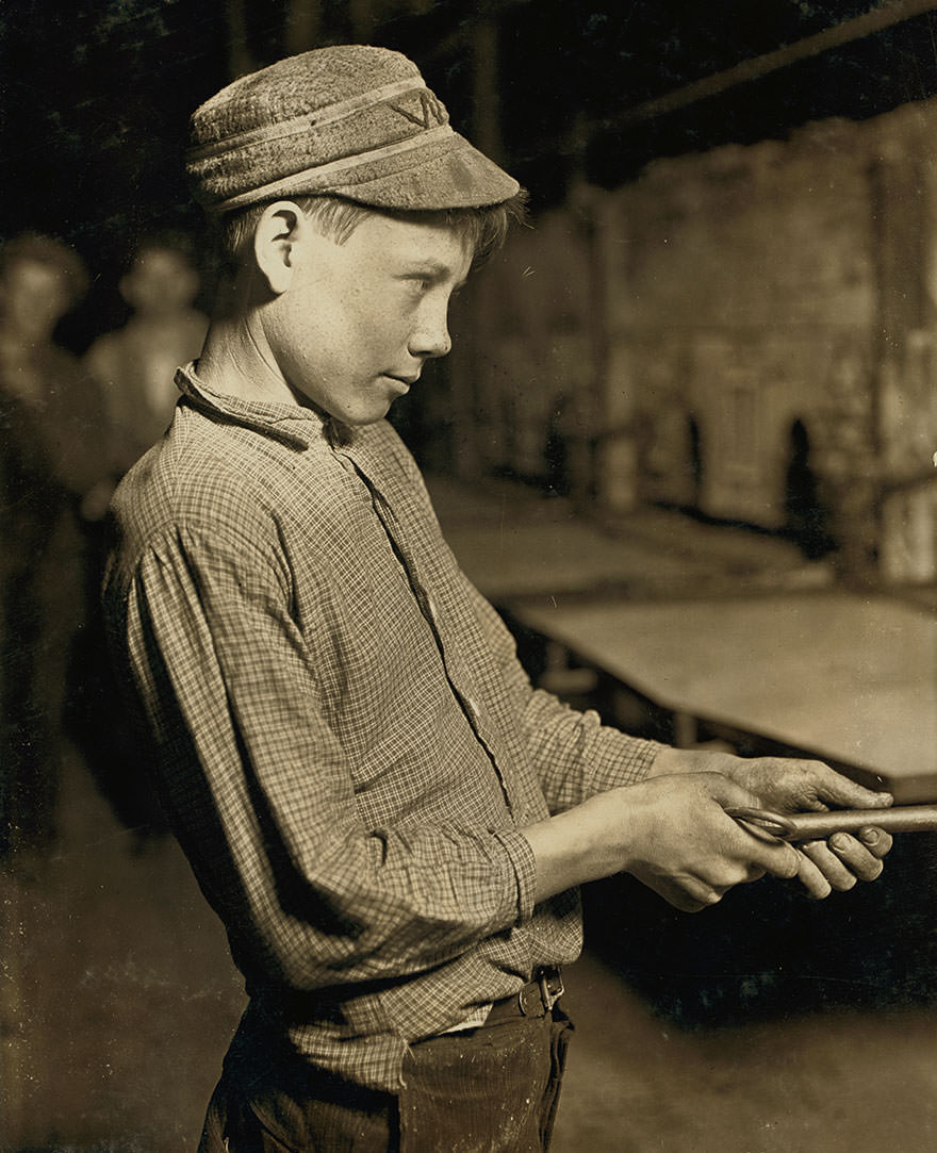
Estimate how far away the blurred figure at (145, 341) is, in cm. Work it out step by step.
Opposite edges: (171, 236), (118, 476)
Real span ≈ 35.8 cm
Apparent span = √((171 − 118)² + (476 − 236)²) = 246 px
Focal length ≈ 1170 px
Distance from the camera = focal length × real span ÷ apparent span = 1170 × 35.8 ÷ 246 = 170.3 cm
